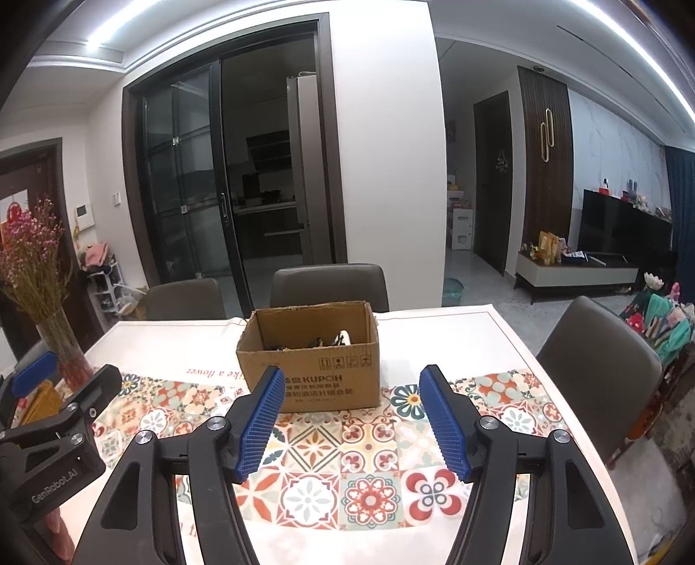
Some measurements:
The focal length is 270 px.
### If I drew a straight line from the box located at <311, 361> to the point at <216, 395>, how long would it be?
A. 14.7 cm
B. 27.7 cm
B

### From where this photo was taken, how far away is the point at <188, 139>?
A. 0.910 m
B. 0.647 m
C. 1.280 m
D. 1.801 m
C

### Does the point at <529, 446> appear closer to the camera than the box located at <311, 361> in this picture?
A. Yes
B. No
A

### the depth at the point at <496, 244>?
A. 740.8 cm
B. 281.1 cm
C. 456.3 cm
B

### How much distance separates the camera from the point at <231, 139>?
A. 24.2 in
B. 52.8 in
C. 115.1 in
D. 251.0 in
C

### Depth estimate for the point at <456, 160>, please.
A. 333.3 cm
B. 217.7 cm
A

